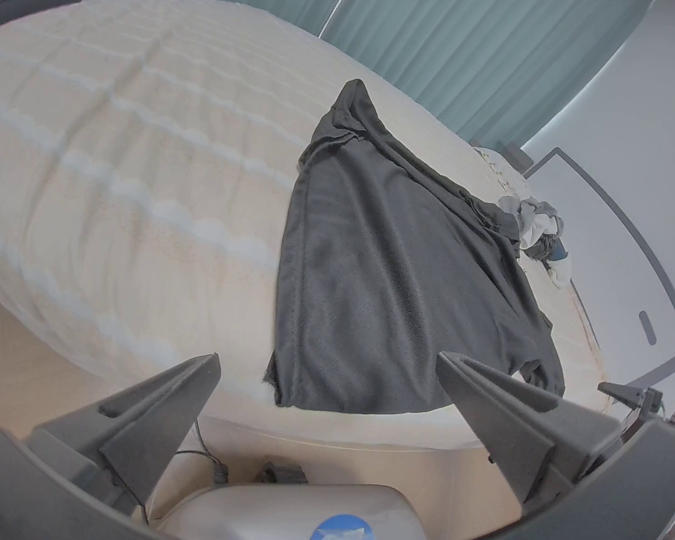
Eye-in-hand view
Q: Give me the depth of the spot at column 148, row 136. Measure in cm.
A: 12.6 cm.
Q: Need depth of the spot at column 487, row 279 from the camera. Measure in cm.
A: 30.1 cm.
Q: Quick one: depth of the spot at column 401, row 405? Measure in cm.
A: 14.1 cm.
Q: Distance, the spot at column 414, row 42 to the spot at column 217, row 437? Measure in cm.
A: 197.8 cm.
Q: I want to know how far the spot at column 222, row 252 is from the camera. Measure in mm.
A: 128 mm.
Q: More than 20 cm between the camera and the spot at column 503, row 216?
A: Yep.
